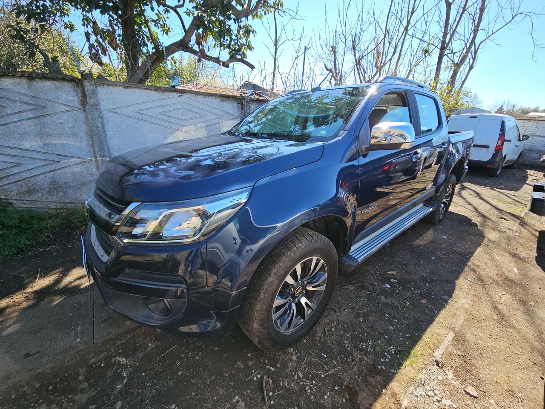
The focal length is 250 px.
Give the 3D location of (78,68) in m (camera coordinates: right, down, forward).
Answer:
(-2.75, -1.93, 3.53)

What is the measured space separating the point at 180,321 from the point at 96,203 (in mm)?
887

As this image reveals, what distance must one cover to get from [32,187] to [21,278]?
5.18ft

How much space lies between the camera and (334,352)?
5.97ft

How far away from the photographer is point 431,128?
3131 mm

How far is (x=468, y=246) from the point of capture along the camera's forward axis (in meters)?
3.42

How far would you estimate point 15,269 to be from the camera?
2660mm

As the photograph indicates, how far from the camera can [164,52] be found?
16.9ft

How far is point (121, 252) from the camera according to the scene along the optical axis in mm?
1314

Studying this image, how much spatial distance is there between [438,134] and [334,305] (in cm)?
254

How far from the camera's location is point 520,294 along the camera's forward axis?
8.26 ft

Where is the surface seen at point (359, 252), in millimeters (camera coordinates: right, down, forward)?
(765, 419, 2193)

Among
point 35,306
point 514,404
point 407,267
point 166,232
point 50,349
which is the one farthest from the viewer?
point 407,267

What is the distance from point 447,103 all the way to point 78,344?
1207cm

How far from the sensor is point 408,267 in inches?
113

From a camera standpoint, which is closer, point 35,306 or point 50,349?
point 50,349

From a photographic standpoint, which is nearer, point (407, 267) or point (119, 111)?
point (407, 267)

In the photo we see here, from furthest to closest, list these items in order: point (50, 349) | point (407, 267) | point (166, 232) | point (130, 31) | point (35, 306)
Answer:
point (130, 31) → point (407, 267) → point (35, 306) → point (50, 349) → point (166, 232)

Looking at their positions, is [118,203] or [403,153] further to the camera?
[403,153]

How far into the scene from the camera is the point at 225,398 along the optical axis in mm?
1516

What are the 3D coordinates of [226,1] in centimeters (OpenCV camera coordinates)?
(-91, -400, 489)

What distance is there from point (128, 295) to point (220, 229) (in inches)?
29.9

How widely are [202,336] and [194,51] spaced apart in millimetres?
6691
